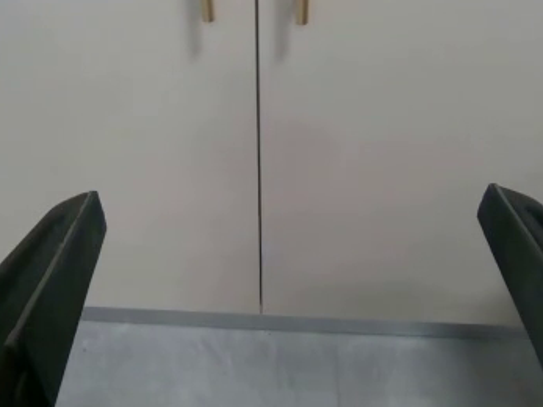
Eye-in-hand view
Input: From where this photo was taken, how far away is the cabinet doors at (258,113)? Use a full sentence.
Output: From the lens, the cabinet doors at (258,113) is about 52.3 centimeters away.
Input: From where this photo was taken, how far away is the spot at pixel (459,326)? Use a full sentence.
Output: From the lens, the spot at pixel (459,326) is about 81.3 centimeters away.
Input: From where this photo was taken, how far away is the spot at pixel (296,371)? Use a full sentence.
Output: From the lens, the spot at pixel (296,371) is about 77.7 centimeters away.
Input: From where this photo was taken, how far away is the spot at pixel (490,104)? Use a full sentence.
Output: From the lens, the spot at pixel (490,104) is about 50.2 centimeters away.
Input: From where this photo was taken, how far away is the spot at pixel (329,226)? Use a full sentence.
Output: From the lens, the spot at pixel (329,226) is about 61.7 centimeters away.
